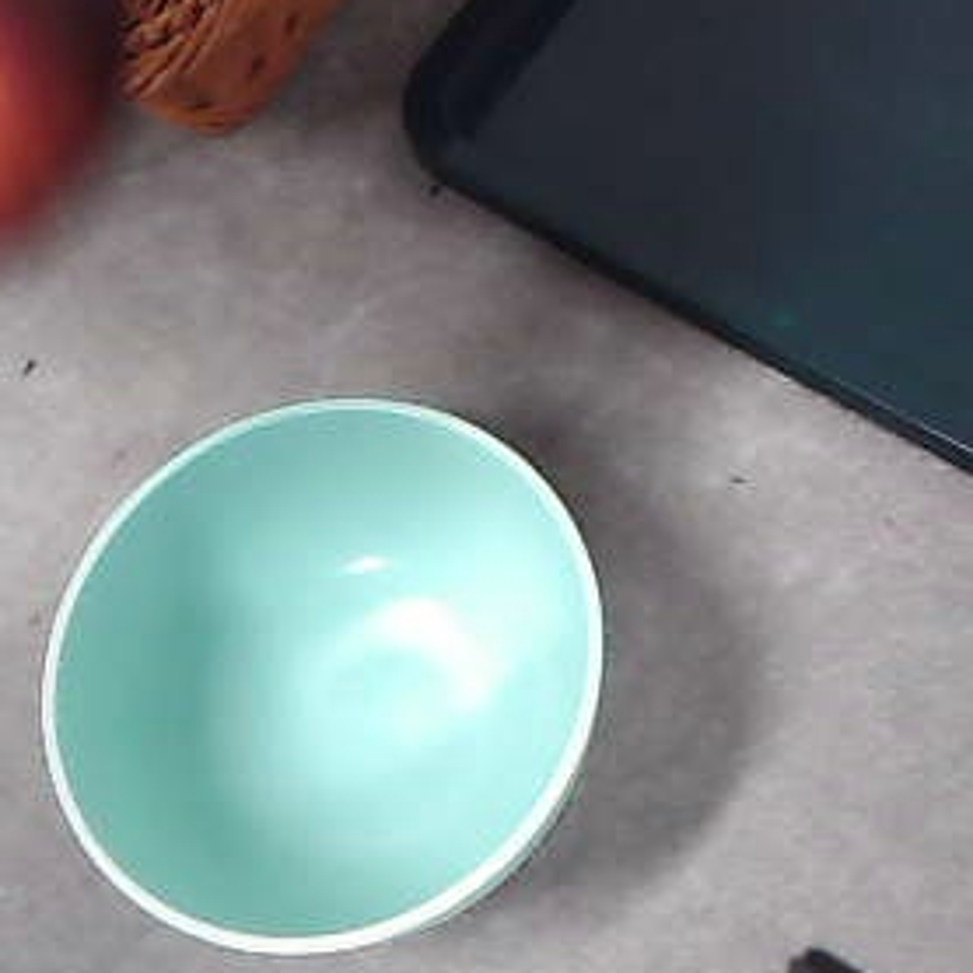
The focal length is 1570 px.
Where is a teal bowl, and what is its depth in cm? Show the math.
Location: (327, 652)
Edge pixels: (322, 404), (322, 950)
Size in pixels = 950 − 404 = 546 px
Real size ≈ 12.0 cm
Depth = focal length × real size ÷ size in pixels = 1570 × 12.0 ÷ 546 = 34.5 cm
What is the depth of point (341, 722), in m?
0.38
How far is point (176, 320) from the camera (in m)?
0.43
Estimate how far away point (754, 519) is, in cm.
36.3
